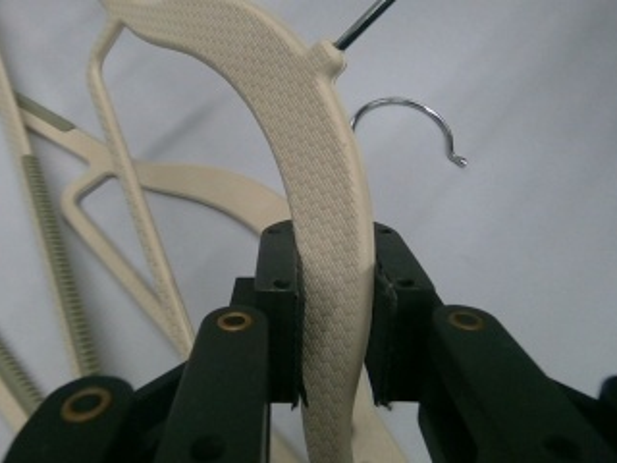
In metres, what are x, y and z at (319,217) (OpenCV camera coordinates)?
(0.002, -0.003, 0.079)

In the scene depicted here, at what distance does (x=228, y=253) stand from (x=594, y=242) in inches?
5.95

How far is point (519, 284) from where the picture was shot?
170 millimetres

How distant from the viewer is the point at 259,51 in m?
0.078

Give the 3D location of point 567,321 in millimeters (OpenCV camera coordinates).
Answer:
(99, 34, 166)

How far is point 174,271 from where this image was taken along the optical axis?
0.163 meters

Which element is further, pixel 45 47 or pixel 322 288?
pixel 45 47

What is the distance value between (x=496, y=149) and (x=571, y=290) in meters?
0.068

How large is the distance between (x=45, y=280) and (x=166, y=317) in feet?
0.170

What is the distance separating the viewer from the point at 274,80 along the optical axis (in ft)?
0.260

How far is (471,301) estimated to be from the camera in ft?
0.546

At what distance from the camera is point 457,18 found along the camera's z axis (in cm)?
22.6

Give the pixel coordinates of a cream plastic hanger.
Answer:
(328, 222)

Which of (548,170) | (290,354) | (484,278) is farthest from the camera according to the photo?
(548,170)

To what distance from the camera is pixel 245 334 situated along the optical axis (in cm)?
6.3

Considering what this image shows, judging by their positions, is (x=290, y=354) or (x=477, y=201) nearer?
(x=290, y=354)

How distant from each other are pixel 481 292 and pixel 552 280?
0.098ft

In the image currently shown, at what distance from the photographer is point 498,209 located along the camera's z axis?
183 mm
